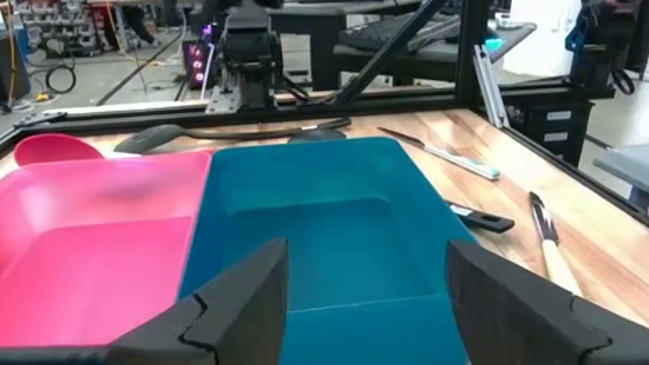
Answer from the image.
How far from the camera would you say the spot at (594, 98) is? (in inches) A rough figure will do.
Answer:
~32 in
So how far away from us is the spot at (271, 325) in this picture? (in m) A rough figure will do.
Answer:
~0.09 m
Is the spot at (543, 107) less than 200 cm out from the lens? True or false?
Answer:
true
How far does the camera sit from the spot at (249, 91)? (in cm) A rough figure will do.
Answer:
~74 cm
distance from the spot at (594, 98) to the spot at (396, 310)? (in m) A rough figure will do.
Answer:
~0.74 m
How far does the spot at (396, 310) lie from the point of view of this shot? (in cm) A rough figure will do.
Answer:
~26 cm
